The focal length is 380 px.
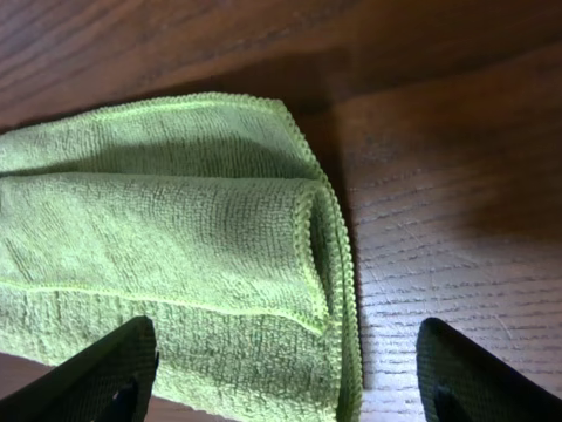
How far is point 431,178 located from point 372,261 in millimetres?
34

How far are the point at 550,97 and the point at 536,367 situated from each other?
3.15 inches

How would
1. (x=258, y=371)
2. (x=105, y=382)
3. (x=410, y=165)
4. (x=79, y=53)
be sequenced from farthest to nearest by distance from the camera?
(x=79, y=53) > (x=258, y=371) > (x=410, y=165) > (x=105, y=382)

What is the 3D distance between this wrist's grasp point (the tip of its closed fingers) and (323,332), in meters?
0.04

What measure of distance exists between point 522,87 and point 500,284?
0.06 metres

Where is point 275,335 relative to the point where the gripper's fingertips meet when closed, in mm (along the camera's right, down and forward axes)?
(-2, 11, 45)

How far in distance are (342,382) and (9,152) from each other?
0.583 feet

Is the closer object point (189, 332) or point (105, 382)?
point (105, 382)

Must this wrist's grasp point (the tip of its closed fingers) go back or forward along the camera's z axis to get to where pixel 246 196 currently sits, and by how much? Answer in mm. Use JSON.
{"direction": "forward", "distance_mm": 19}

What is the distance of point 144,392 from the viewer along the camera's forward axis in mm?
90

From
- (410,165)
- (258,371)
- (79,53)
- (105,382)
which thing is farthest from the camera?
(79,53)

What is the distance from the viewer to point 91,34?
15.4 centimetres

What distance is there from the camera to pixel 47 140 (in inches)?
6.60

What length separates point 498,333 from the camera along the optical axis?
11.8 cm

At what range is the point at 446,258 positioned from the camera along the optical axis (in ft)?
0.39

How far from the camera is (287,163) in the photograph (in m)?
0.13

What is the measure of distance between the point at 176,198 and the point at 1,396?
256 millimetres

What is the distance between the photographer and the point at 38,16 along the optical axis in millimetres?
164

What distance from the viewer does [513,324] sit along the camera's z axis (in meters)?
0.12

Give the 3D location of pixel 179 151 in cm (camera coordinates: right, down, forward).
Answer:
(-3.9, -2.3, 14.7)

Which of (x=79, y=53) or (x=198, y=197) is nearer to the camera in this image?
(x=198, y=197)

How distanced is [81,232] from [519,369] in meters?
0.17

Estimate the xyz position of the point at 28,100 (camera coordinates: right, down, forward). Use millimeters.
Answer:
(-120, -53, 179)

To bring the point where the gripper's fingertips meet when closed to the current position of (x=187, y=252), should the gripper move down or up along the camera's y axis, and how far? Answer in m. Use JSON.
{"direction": "up", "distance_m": 0.020}

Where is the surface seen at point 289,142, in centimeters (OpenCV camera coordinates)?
(0.3, -2.2, 12.2)

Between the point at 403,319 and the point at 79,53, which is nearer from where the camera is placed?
the point at 403,319

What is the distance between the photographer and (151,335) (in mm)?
94
